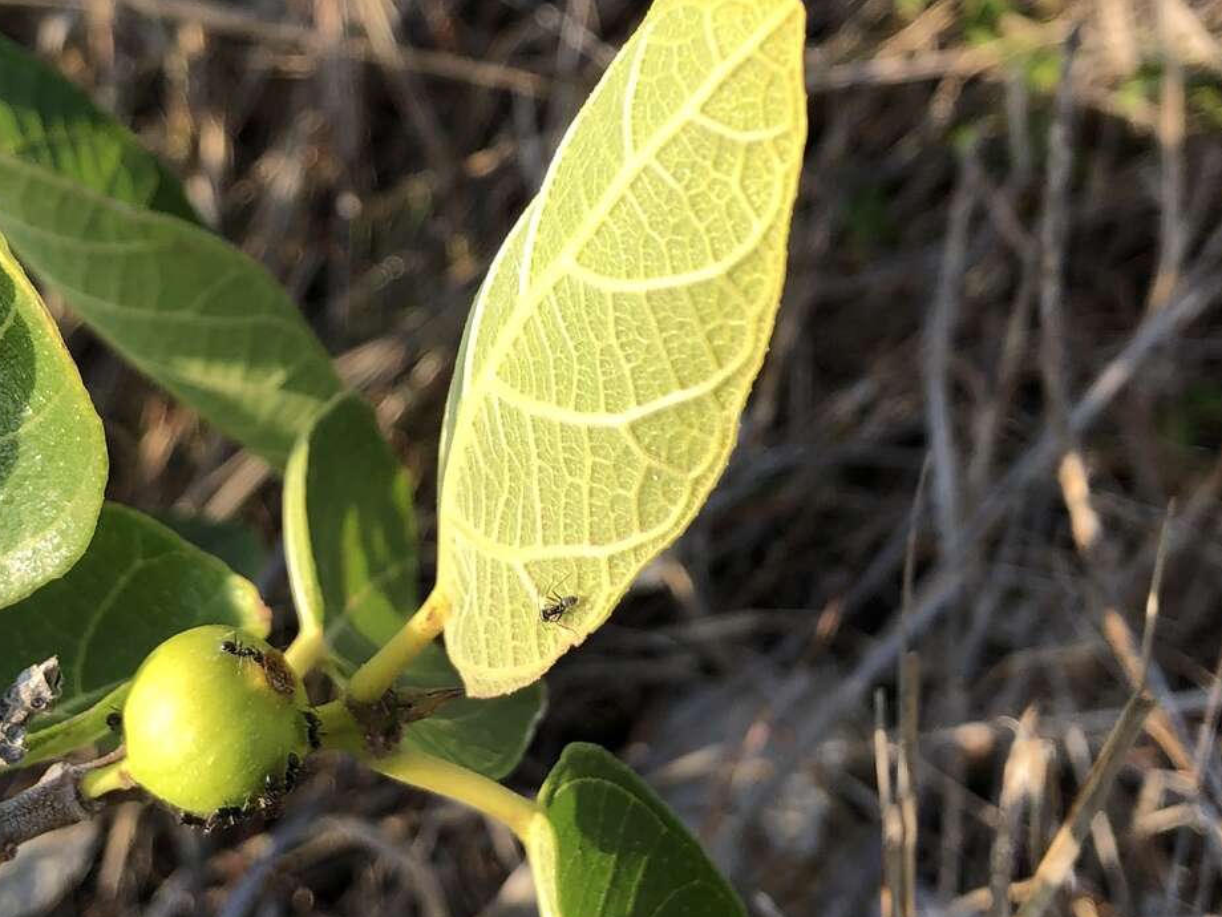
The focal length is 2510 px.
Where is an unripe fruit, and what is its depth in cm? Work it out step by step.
Pixel: (215, 723)
Edges: (164, 642), (264, 800)
Span in the image = √((264 − 164)² + (800 − 642)²) = 187 px
Actual span ≈ 1.6 cm
Depth = focal length × actual span ÷ span in the image = 2510 × 1.6 ÷ 187 = 21.5 cm
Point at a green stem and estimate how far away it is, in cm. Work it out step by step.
Pixel: (462, 790)
Edges: (379, 756), (538, 819)
Span in the image = √((538 − 379)² + (819 − 756)²) = 171 px
Actual span ≈ 1.6 cm
Depth = focal length × actual span ÷ span in the image = 2510 × 1.6 ÷ 171 = 23.5 cm
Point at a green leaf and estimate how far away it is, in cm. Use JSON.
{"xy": [618, 332], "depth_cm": 19.7}
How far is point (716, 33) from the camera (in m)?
0.190
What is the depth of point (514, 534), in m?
0.210
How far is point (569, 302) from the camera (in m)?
0.201
